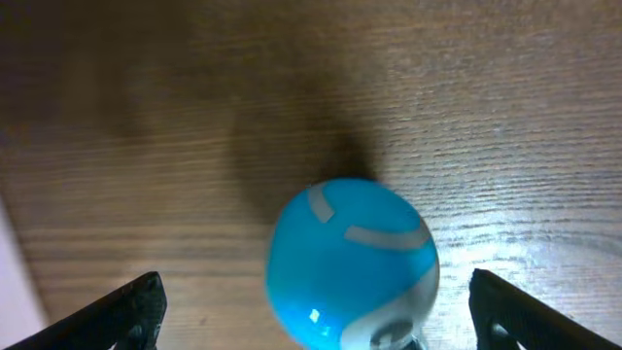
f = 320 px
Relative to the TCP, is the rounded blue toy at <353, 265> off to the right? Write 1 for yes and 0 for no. 1
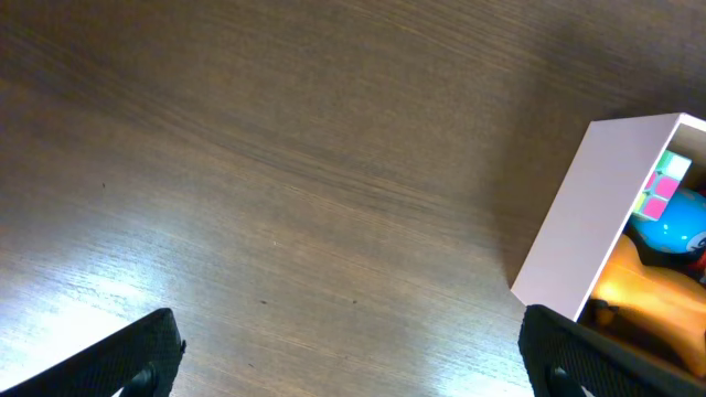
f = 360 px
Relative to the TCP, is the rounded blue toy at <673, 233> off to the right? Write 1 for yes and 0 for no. 1
